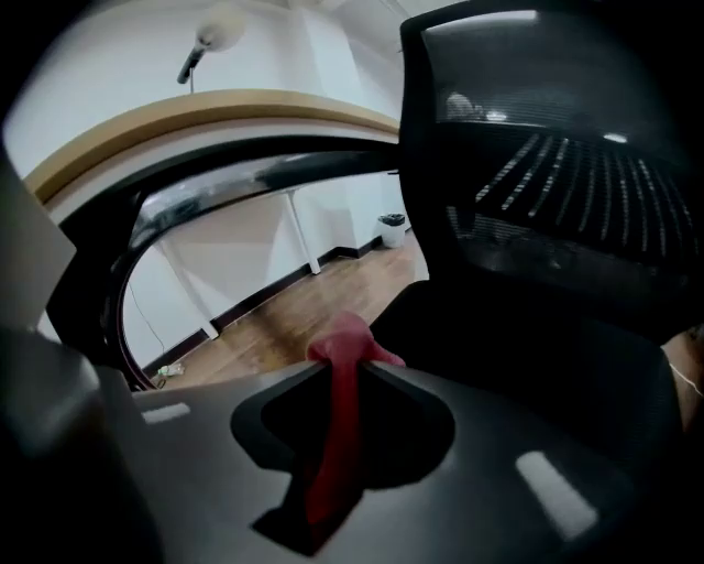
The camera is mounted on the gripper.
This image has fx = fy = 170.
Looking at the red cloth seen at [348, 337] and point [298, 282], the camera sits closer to the red cloth seen at [348, 337].
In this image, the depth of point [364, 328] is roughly 13 centimetres.
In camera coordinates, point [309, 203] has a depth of 124 centimetres.
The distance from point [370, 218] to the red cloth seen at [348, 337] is 150 centimetres.
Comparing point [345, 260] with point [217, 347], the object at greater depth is point [345, 260].
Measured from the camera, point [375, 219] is 154 centimetres away.
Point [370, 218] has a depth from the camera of 148 centimetres.
